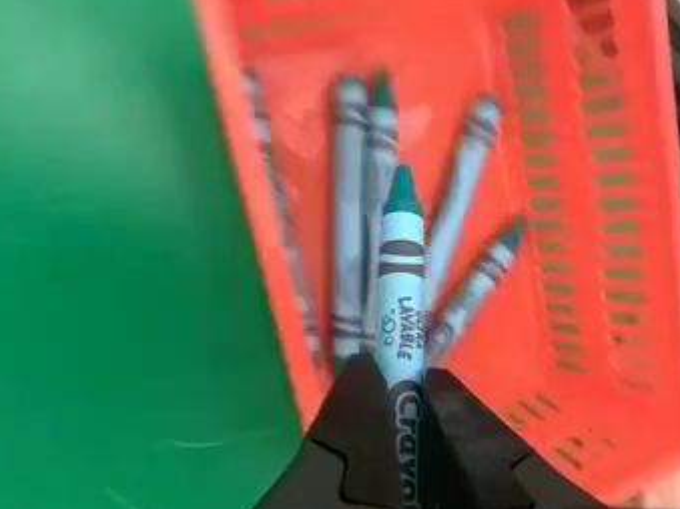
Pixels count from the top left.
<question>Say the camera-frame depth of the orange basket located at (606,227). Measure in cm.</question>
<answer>Estimated at 18.8 centimetres.</answer>
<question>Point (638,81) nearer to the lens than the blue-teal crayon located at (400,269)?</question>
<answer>nope</answer>
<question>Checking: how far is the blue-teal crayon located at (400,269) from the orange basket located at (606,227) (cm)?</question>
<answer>It's about 10.7 centimetres.</answer>
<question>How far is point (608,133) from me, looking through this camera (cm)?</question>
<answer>About 18.0 centimetres from the camera.</answer>
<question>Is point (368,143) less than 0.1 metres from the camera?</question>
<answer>nope</answer>
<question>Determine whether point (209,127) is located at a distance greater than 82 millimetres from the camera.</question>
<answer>yep</answer>
